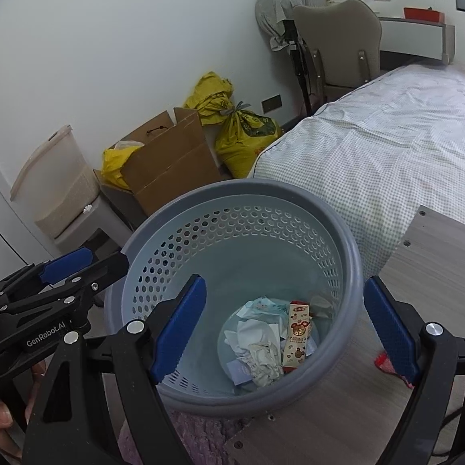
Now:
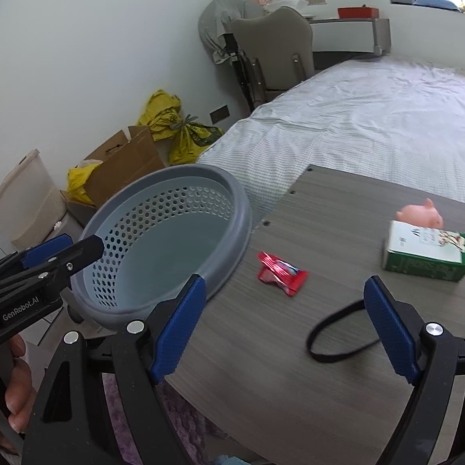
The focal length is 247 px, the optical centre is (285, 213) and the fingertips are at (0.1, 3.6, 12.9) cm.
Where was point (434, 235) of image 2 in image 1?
out of view
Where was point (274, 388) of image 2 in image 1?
out of view
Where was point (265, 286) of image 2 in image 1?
[384, 375]
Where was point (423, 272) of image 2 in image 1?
out of view
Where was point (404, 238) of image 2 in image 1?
out of view
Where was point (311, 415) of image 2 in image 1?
out of view
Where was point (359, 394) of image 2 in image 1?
out of view
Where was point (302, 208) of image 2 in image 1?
[420, 269]
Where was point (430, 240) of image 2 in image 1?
out of view
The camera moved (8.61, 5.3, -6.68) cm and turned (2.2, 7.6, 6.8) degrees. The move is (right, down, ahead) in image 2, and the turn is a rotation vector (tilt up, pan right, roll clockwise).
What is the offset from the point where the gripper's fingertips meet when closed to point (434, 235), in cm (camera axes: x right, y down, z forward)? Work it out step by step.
In image 1: out of view, so can't triangulate
Estimated depth ≈ 18.9 cm
Right of the camera ≈ 13.2 cm
Down from the camera ≈ 1.9 cm
From the fingertips = (right, down, depth) − fingertips = (13.2, 1.9, 18.9) − (0.1, 3.6, 12.9) = (13.1, -1.7, 6.0) cm
Between the fingers? no
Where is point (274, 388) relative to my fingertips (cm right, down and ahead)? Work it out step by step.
In image 1: out of view, so can't triangulate
Estimated depth ≈ 15.1 cm
Right of the camera ≈ -0.9 cm
Down from the camera ≈ 13.1 cm
From the fingertips = (right, down, depth) − fingertips = (-0.9, 13.1, 15.1) − (0.1, 3.6, 12.9) = (-1.0, 9.5, 2.2) cm
Between the fingers? no
